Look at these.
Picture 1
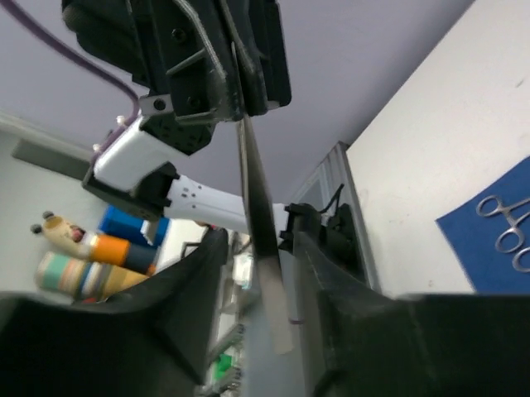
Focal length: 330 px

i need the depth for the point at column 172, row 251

Around 255.9 centimetres.

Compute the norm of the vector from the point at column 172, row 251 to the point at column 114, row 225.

52.1 centimetres

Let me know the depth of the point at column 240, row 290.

About 90.3 centimetres from the camera.

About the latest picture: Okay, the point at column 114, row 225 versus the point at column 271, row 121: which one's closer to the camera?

Looks like the point at column 271, row 121.

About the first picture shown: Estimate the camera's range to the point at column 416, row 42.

I'd estimate 63.4 centimetres.

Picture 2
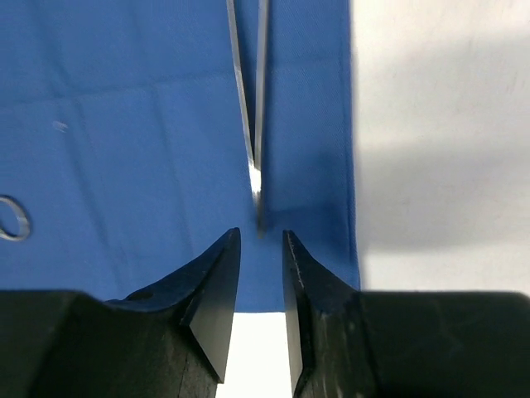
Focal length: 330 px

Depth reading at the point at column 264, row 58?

It's 14.0 centimetres away.

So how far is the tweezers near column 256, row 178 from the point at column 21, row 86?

The distance is about 12.6 centimetres.

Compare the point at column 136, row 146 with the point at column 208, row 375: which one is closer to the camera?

The closer one is the point at column 208, row 375.

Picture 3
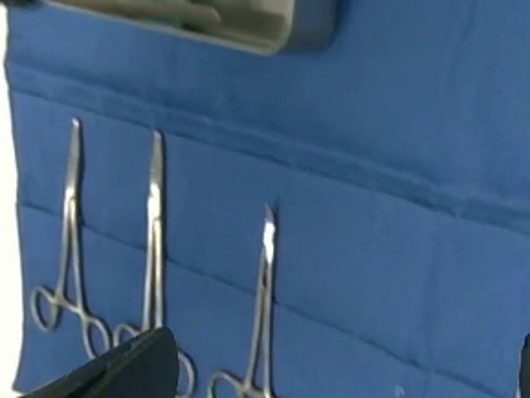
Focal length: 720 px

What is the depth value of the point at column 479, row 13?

25.0 centimetres, roughly.

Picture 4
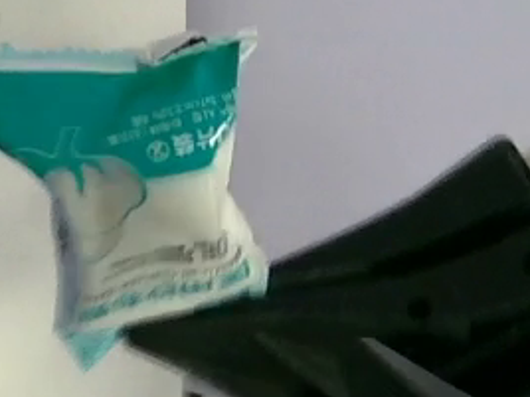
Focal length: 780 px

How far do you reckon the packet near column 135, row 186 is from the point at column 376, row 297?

I'd say 8.2 centimetres.

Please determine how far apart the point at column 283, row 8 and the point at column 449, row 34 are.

~14.8 centimetres

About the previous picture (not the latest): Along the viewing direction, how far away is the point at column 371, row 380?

30.7 centimetres or so.

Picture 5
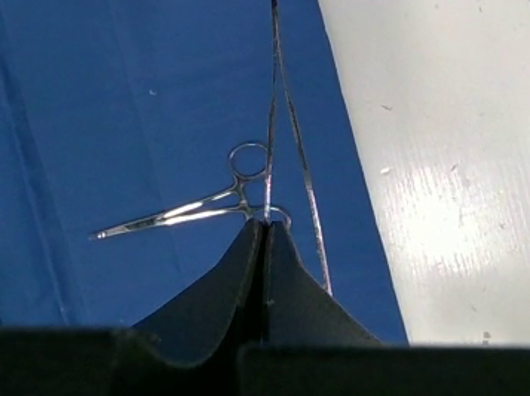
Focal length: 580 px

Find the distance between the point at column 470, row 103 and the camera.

36.9 centimetres.

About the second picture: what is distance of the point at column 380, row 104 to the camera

It's roughly 14.2 centimetres from the lens.

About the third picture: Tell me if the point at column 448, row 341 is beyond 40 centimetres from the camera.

No

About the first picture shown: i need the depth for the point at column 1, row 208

I'd say 243.5 centimetres.

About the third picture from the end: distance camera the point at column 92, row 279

Around 43.1 centimetres.

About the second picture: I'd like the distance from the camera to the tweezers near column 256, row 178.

Somewhere near 16.0 centimetres.

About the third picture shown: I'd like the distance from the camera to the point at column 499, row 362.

Looks like 26.4 centimetres.

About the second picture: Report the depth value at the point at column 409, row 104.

Depth: 14.0 centimetres.

